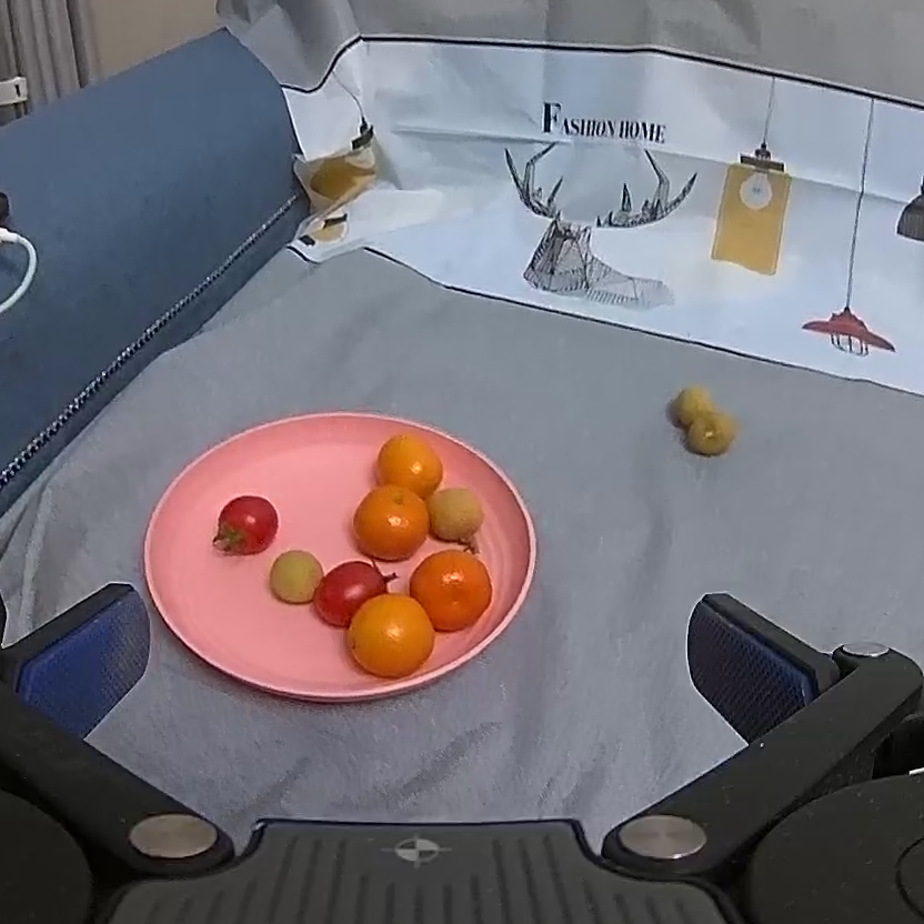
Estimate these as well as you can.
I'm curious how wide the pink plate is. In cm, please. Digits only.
19.6

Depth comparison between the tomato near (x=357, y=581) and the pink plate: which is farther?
pink plate

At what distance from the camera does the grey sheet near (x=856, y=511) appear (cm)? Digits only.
45.3

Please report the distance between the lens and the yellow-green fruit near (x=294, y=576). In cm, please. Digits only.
39.5

